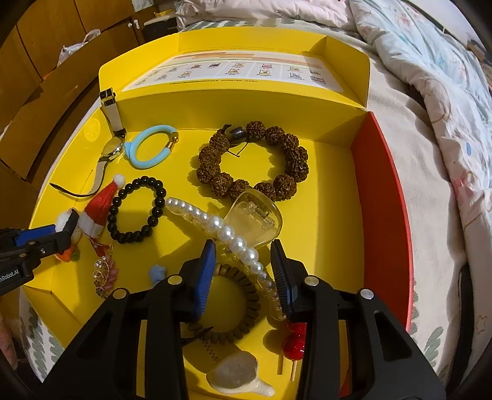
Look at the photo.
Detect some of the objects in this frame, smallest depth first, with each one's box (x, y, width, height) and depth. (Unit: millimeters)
- white pearl hair clip: [165, 197, 121, 123], 112 mm
- pink gold hair clip: [93, 244, 26, 55], 121 mm
- red Santa hat ornament: [78, 174, 47, 65], 134 mm
- black bead bracelet: [107, 176, 59, 68], 139 mm
- yellow cardboard box: [25, 27, 387, 371], 140 mm
- brown wooden bead bracelet: [196, 121, 113, 81], 143 mm
- light blue bracelet: [124, 125, 55, 44], 185 mm
- wristwatch: [50, 136, 75, 62], 198 mm

